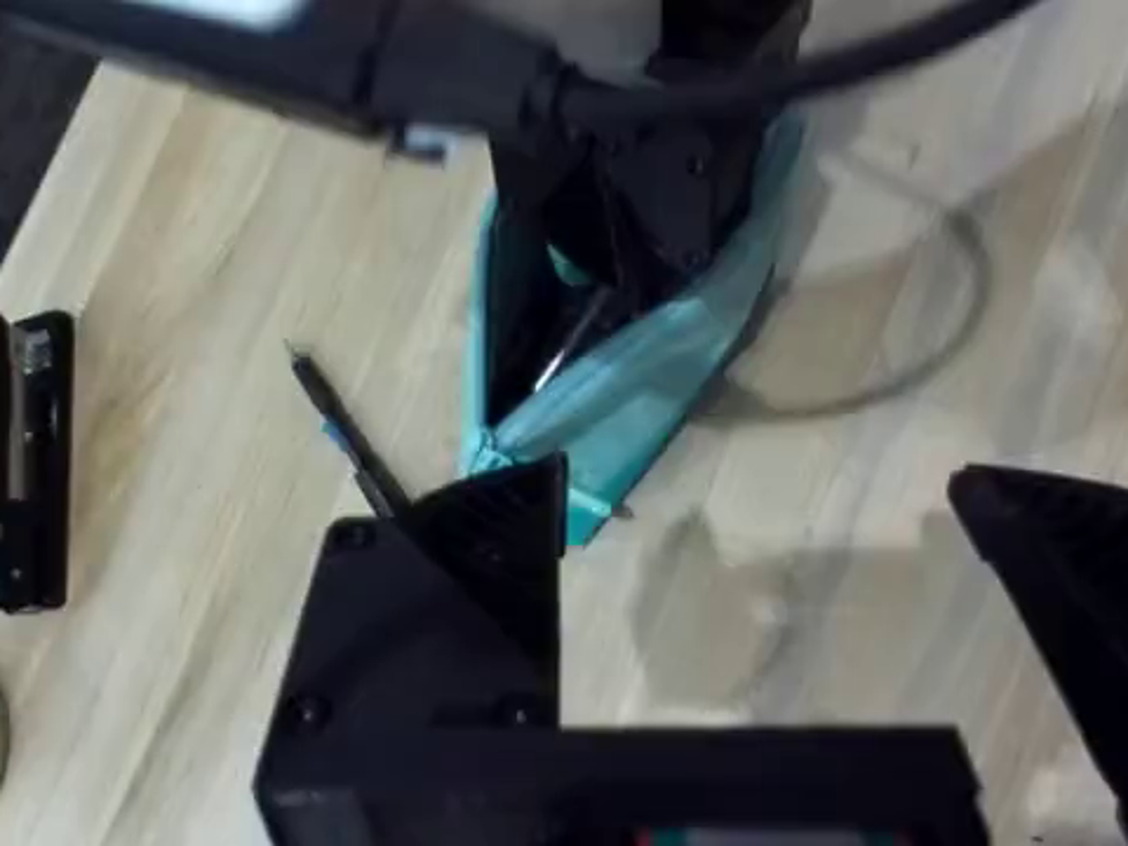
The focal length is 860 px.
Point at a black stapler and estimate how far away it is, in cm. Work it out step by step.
Pixel: (5, 400)
Edge pixels: (8, 323), (8, 612)
Size in the image = 612 − 323 = 289 px
Real size ≈ 16.8 cm
Depth = focal length × real size ÷ size in the image = 860 × 16.8 ÷ 289 = 50.0 cm
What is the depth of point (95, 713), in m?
0.477
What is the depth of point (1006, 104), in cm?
39.0
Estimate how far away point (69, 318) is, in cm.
54.2
